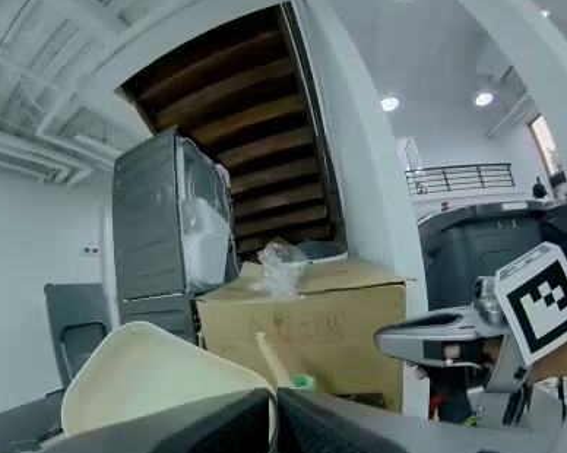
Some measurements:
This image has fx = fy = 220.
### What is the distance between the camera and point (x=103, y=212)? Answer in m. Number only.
2.227

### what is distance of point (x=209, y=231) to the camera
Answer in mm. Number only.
1068

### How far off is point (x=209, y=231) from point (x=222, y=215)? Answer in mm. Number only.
235

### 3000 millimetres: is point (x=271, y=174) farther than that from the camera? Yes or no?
No.

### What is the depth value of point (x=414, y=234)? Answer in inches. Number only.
25.8

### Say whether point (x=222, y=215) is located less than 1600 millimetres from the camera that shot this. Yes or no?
Yes.

